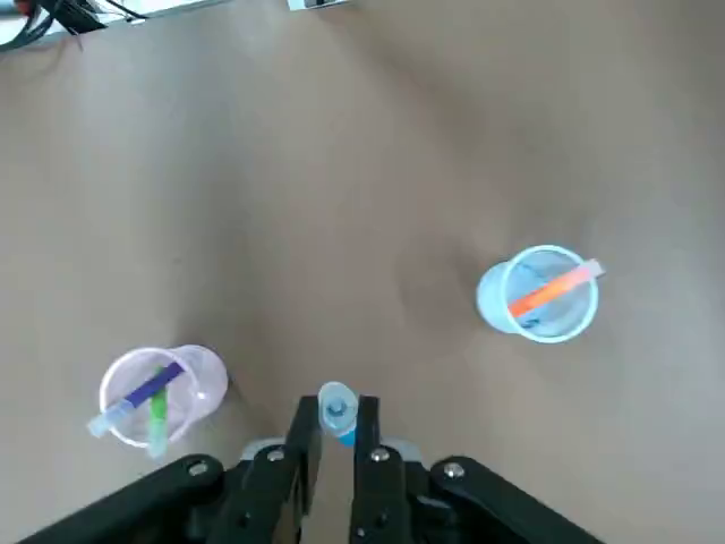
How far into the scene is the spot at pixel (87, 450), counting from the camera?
48.6 centimeters, roughly.

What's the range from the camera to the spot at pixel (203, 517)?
Around 9.2 centimeters.

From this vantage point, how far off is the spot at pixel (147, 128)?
51.4 centimeters, roughly.

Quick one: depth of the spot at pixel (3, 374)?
49.2 centimeters from the camera.

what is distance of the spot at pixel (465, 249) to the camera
It's 50.5 centimeters away.

